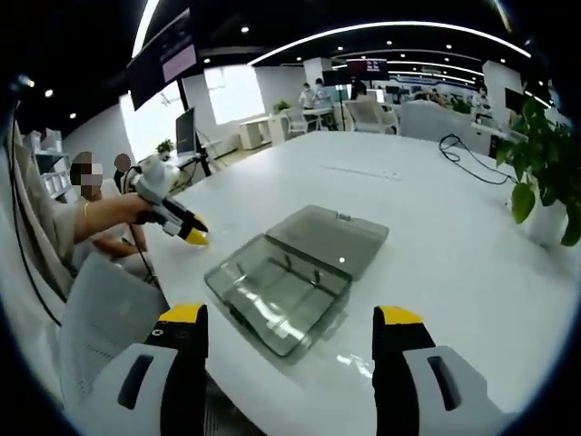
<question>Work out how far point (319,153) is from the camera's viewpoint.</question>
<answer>74.3 cm.</answer>
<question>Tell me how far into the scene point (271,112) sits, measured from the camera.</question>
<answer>500.0 cm.</answer>
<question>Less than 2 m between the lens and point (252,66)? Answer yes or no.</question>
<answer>No.</answer>
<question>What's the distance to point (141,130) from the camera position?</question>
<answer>302.6 cm.</answer>
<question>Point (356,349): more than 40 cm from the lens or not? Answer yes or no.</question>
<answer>No.</answer>
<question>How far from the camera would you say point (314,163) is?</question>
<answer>64.8 cm.</answer>
